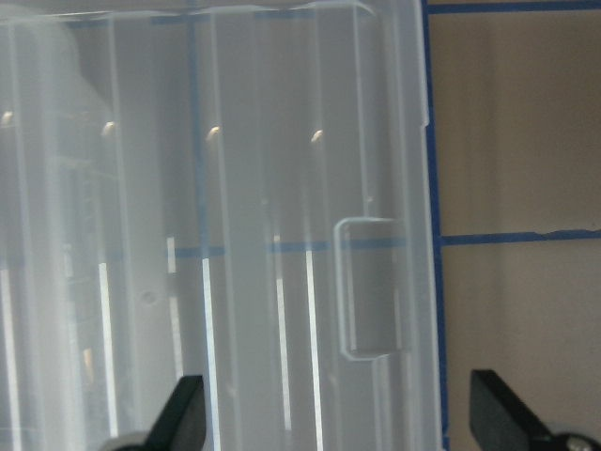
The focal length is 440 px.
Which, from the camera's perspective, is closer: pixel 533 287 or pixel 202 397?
pixel 202 397

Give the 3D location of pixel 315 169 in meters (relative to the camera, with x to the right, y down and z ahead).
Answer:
(0.014, -0.057, 0.445)

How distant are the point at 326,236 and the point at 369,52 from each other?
7.56 inches

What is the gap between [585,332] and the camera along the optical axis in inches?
17.76

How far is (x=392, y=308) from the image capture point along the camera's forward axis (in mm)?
448

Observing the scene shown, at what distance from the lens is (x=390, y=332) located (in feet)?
1.472

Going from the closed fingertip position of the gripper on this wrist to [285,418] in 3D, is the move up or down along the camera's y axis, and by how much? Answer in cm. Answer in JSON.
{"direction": "down", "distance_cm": 14.1}

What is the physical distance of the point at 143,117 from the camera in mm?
440

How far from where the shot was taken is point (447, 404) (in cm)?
45.1

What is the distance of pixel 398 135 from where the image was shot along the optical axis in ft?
1.463

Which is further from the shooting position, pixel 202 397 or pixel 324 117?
pixel 324 117

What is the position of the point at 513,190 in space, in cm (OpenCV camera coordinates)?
(21.6, -3.6, 44.8)

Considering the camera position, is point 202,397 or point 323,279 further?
point 323,279

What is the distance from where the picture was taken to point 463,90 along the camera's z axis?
0.446m

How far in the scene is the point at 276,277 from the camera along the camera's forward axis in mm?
446

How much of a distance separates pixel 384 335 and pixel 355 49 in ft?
0.964

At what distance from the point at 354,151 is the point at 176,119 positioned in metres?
0.183

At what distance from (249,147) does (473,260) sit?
257 millimetres

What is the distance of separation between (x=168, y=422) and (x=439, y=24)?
45.2cm

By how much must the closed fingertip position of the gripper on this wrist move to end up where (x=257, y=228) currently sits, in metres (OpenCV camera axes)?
(-0.057, -0.054, 0.285)

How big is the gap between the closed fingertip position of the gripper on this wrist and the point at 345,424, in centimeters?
32.6

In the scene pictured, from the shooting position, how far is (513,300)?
45.0 cm

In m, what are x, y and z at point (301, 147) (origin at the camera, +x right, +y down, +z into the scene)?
(-0.001, -0.079, 0.444)

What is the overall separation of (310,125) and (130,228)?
0.690 ft

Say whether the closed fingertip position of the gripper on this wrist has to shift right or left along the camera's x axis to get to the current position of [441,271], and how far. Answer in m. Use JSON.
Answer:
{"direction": "right", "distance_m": 0.131}
